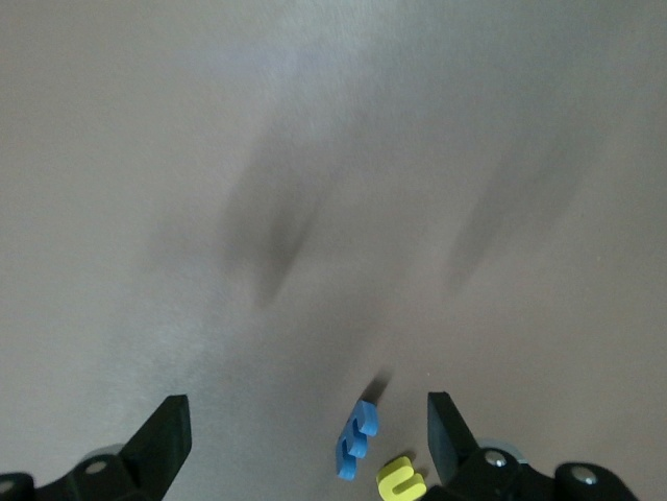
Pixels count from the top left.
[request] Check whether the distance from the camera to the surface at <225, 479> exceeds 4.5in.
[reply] Yep
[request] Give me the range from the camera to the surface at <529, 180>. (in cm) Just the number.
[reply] 19.8
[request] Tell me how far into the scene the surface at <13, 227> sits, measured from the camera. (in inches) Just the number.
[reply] 7.4
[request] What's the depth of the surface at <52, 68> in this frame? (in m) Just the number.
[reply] 0.175
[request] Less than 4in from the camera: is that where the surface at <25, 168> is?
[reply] Nope
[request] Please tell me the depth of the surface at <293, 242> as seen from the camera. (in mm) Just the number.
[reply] 198
